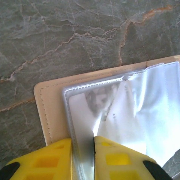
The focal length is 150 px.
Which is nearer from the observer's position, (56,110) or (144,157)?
(144,157)

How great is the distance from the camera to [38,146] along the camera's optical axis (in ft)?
0.281

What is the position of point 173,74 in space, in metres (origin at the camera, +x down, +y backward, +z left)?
(-0.016, -0.154, -0.086)

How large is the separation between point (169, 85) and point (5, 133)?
0.148 meters

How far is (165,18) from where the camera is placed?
156 millimetres

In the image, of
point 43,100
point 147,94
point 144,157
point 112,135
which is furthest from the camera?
point 147,94

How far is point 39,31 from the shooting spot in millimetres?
84

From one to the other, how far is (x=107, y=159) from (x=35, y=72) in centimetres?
6.0

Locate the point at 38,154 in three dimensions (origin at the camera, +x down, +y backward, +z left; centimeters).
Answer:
(3.1, -7.0, 2.5)

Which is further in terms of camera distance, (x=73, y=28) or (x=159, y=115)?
(x=159, y=115)

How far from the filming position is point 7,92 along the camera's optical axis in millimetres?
75

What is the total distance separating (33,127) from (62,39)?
56 millimetres

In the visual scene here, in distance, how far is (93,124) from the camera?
9.9 centimetres

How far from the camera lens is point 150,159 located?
65mm

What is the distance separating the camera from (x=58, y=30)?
90 mm

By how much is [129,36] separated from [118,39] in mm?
13

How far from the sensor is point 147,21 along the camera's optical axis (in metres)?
0.140
